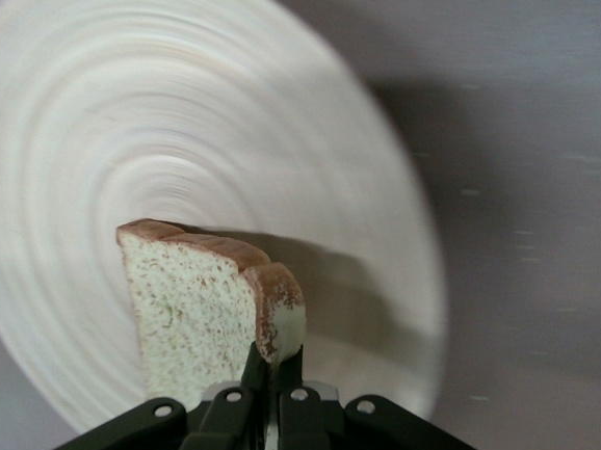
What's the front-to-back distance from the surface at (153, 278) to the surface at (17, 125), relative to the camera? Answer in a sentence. The distance from the camera to the surface at (17, 125) exceeds that to the surface at (153, 278) by 3.7 cm.
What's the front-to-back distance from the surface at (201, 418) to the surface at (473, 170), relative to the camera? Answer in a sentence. The distance from the camera to the surface at (473, 170) exceeds that to the surface at (201, 418) by 5.7 cm.
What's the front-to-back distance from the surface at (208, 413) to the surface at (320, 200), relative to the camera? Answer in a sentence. The distance from the camera to the surface at (320, 200) exceeds that to the surface at (208, 413) by 9.1 cm.
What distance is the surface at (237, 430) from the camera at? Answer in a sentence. The range from the camera to the surface at (237, 430) is 10.2 cm.
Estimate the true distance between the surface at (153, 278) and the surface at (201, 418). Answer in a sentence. The segment joining the surface at (153, 278) and the surface at (201, 418) has a length of 9.8 cm.
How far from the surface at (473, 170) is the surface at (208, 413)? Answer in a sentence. Taking depth into account, the surface at (208, 413) and the surface at (473, 170) are 13.9 cm apart.
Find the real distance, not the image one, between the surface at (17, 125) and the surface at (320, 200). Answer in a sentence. The straight-line distance between the surface at (17, 125) and the surface at (320, 200) is 18.5 cm.
